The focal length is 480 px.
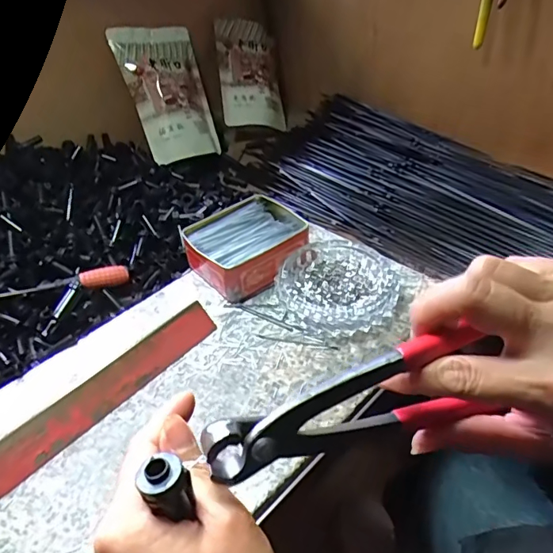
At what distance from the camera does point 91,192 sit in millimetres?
666

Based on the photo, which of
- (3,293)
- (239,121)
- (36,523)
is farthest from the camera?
(239,121)

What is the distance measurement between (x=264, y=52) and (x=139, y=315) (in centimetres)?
60.5

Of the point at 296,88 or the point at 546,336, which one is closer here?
the point at 546,336

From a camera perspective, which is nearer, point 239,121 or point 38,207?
point 38,207

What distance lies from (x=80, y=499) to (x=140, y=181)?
0.446 meters

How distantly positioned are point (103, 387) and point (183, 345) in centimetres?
8.5

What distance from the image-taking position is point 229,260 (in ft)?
1.721

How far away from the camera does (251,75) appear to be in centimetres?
88.1

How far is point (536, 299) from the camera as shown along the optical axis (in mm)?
207

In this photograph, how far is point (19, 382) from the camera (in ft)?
1.540

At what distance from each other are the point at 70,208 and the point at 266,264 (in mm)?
282

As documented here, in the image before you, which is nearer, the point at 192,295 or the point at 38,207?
the point at 192,295

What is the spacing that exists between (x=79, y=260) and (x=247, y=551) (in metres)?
0.458

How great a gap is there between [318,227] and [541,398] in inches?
17.51

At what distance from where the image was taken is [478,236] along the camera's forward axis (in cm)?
58.9

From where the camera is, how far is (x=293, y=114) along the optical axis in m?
0.972

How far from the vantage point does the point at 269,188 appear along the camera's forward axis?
2.446 feet

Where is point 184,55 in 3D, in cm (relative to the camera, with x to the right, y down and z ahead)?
(-15.5, -37.1, 81.2)

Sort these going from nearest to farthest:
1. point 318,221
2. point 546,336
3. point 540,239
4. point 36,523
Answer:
point 546,336 < point 36,523 < point 540,239 < point 318,221

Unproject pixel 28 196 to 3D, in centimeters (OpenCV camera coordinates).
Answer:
(-32.8, -10.6, 63.9)

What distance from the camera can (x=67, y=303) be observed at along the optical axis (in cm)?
50.9

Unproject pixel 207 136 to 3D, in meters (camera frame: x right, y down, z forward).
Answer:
(-0.114, -0.233, 0.803)
